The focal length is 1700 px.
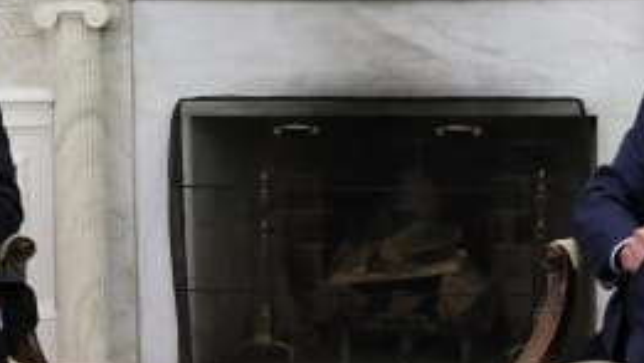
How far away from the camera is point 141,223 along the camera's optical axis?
5438 mm

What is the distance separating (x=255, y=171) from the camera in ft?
17.6

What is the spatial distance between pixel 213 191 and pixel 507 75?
0.99 meters

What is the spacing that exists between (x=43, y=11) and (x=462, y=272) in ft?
4.98

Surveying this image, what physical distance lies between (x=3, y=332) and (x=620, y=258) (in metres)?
1.17

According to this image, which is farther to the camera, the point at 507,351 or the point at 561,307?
the point at 507,351

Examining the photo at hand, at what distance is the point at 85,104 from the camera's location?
17.4 feet

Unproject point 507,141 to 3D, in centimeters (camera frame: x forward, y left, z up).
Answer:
(521, -57, 12)

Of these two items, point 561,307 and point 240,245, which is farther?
point 240,245

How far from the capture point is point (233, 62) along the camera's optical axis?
5.36m

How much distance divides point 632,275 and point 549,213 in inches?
90.9

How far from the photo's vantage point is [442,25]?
5256 millimetres

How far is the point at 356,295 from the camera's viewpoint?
5.34 metres

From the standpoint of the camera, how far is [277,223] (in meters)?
5.36

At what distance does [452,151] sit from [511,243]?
1.11ft

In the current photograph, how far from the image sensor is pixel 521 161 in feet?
17.1

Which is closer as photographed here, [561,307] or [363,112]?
[561,307]

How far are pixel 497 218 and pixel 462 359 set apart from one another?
0.45m

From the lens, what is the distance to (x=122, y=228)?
5450 millimetres

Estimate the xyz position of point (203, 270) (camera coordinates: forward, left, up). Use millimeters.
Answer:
(5397, 375, -282)

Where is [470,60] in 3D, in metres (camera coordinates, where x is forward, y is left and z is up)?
(5.25, -0.46, 0.37)
